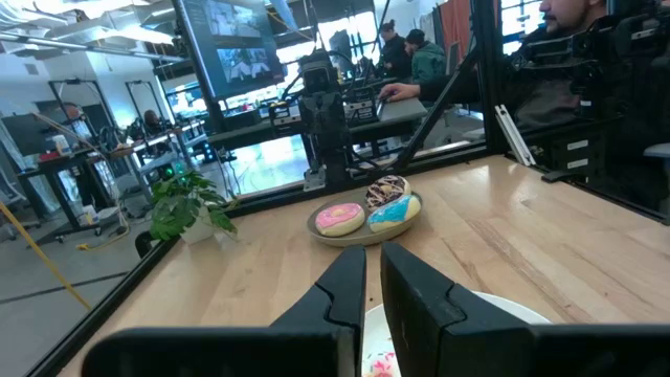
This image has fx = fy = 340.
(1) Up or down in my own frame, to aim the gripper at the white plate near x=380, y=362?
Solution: down
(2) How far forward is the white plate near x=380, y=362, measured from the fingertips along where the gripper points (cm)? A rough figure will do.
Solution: 13 cm
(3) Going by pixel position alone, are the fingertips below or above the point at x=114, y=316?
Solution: above
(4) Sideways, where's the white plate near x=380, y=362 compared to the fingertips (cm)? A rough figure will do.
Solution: 3 cm right
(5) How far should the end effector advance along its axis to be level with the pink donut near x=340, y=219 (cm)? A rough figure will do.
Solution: 38 cm
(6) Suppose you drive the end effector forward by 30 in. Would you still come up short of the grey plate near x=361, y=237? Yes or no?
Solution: no
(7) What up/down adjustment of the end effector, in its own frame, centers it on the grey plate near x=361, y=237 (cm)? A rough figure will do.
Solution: 17 cm down
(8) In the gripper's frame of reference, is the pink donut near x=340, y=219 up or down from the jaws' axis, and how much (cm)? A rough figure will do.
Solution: 16 cm down
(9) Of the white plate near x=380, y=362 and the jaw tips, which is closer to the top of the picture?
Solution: the jaw tips
